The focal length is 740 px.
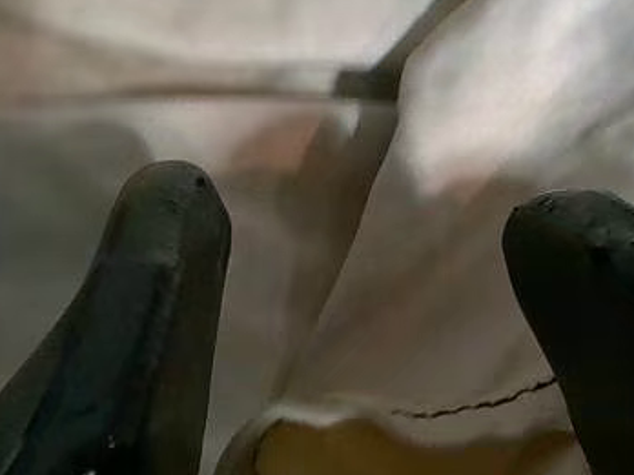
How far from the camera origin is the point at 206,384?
0.268 ft

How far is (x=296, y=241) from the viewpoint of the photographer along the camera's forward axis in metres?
0.130

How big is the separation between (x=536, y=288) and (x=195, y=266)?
44 mm

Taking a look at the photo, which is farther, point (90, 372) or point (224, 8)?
point (224, 8)

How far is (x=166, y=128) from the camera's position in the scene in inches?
4.81

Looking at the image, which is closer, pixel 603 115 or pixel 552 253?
pixel 552 253

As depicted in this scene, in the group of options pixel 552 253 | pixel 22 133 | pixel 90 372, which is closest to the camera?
pixel 90 372

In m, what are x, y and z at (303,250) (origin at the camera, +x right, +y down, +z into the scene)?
(-0.003, 0.002, 0.130)

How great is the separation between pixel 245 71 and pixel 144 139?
0.072ft

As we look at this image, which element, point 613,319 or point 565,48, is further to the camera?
point 565,48

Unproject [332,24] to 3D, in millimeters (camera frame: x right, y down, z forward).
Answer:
(3, -39, 131)

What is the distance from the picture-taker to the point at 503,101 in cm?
13.0

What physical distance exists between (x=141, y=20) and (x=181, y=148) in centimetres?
2.2

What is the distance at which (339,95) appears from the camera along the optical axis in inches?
5.31

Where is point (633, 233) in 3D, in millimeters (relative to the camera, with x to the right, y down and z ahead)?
(35, -1, 82)

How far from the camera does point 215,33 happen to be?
126 mm

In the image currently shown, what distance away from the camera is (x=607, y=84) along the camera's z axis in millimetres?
133

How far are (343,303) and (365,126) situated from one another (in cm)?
3.3

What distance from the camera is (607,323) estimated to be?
3.05 inches

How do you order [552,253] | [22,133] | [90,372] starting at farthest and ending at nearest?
[22,133] > [552,253] > [90,372]

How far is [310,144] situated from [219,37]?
2.5cm

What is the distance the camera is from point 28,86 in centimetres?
11.8
